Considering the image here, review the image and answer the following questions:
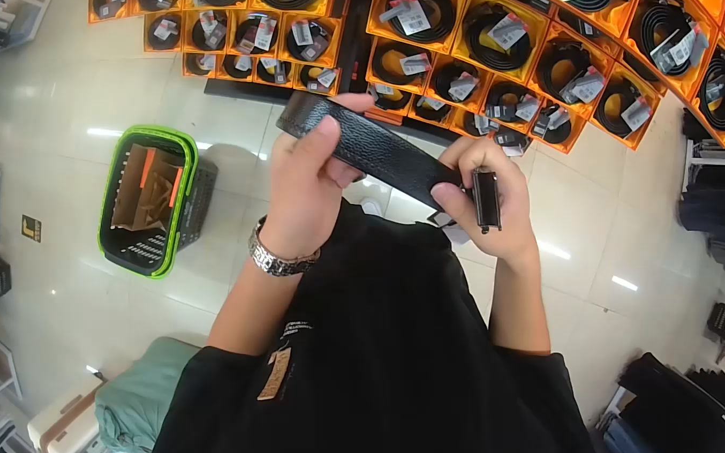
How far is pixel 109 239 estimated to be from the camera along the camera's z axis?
1004mm

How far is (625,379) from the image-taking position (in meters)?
1.548

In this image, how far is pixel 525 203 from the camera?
0.803ft

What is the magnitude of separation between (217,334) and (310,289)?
121 mm

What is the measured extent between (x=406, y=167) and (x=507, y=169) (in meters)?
0.076

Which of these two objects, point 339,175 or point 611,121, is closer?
point 339,175

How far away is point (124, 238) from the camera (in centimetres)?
109.4

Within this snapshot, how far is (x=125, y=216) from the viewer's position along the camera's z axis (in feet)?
3.112

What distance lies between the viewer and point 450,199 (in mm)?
244

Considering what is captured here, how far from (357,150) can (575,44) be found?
556mm

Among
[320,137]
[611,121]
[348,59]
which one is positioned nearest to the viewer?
[320,137]

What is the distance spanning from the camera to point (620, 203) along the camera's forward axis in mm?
1377

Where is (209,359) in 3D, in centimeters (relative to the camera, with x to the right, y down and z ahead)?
(-16.9, 14.4, 31.4)

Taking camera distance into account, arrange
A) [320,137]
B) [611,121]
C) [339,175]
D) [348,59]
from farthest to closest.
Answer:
[348,59], [611,121], [339,175], [320,137]

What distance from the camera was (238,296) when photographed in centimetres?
31.1

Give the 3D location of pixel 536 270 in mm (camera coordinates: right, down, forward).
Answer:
(175, 39, 296)

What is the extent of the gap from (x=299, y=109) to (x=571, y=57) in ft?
1.888

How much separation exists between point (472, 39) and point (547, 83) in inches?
6.33

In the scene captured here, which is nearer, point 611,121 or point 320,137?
point 320,137

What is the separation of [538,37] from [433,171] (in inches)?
18.15

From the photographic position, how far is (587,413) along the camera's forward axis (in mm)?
1638

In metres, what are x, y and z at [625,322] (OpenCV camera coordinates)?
(1.642, 0.520, 1.499)
